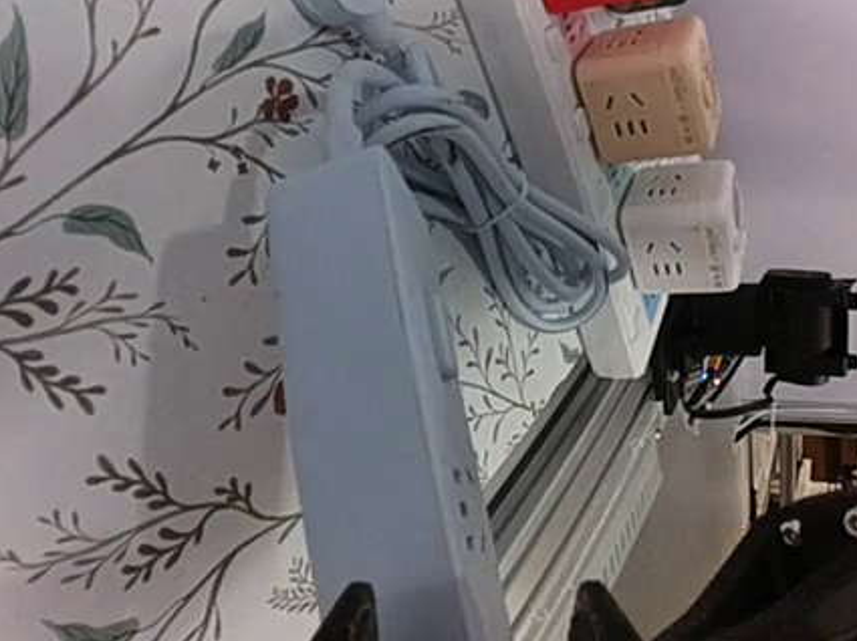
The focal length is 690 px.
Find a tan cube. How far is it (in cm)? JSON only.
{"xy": [648, 83], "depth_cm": 30.0}
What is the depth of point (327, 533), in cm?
11.3
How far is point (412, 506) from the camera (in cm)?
11.0
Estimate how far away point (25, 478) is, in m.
0.130
